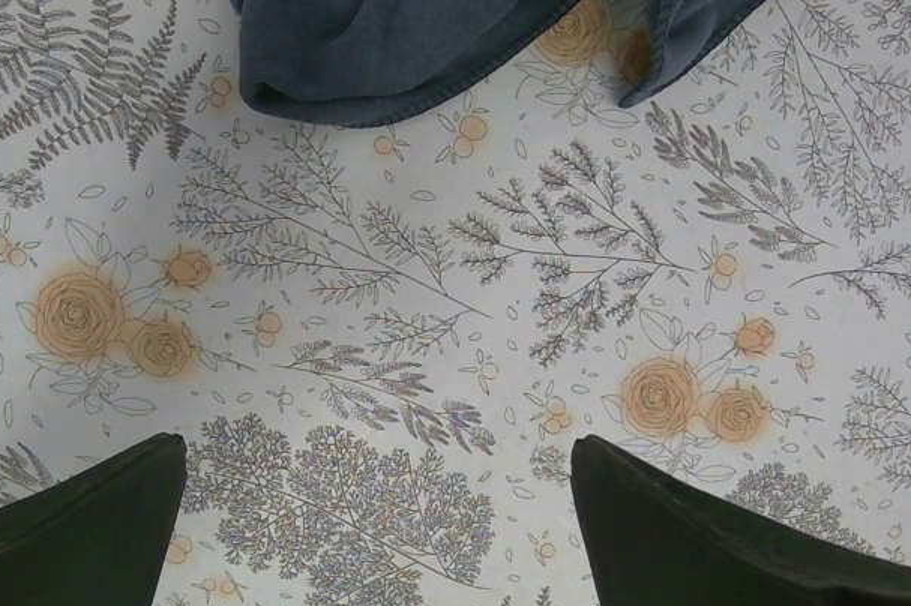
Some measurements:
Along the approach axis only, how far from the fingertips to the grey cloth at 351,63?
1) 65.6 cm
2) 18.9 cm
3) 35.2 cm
2
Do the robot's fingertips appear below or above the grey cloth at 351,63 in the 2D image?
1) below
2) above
1
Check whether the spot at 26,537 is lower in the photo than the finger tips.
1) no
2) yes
2
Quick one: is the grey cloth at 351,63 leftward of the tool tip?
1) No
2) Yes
2
